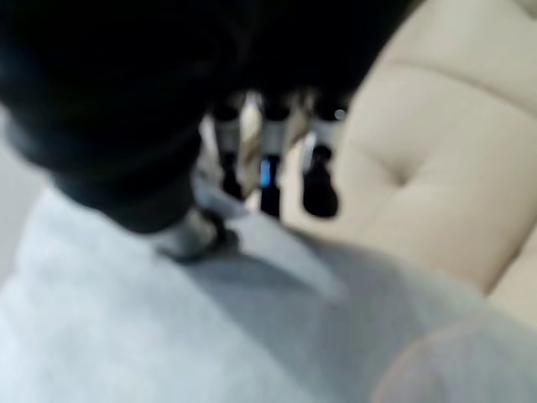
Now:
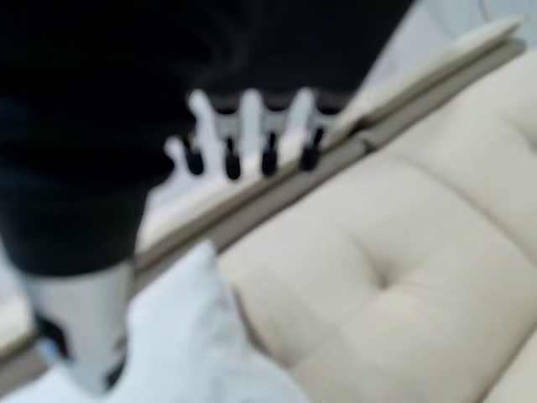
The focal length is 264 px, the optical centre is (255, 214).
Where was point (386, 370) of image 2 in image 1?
[414, 246]
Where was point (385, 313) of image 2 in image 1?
[406, 203]
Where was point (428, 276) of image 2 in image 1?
[440, 162]
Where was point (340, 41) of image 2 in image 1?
on the gripper
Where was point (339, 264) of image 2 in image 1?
[356, 175]
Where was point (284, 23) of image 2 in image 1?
on the gripper
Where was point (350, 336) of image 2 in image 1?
[378, 228]
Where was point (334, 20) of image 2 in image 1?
on the gripper
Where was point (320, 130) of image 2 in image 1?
on the gripper
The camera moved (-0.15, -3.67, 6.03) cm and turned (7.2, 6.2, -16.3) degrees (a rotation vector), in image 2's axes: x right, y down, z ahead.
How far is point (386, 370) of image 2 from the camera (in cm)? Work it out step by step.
Same point in image 1: (414, 246)
Lens distortion: small
Corrected for the turn = (414, 246) rotated by (-7.2, -6.2, 16.3) degrees = (363, 316)
Disparity in y = 316 - 370 = -54 px
Pixels from centre = 316 - 214 = 102 px
Depth = (focal length × move down - pixels from centre × move ahead) / disparity = (264 × (-3.67) - 102 × 6.03) / (-54) = (-968.88 - 615.06) / (-54) = -1583.94 / (-54) = 29.3 cm
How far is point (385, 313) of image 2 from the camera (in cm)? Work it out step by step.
Same point in image 1: (406, 203)
Lens distortion: small
Corrected for the turn = (406, 203) rotated by (-7.2, -6.2, 16.3) degrees = (365, 273)
Disparity in y = 273 - 313 = -40 px
Pixels from centre = 273 - 214 = 59 px
Depth = (focal length × move down - pixels from centre × move ahead) / disparity = (264 × (-3.67) - 59 × 6.03) / (-40) = (-968.88 - 355.77) / (-40) = -1324.65 / (-40) = 33.1 cm
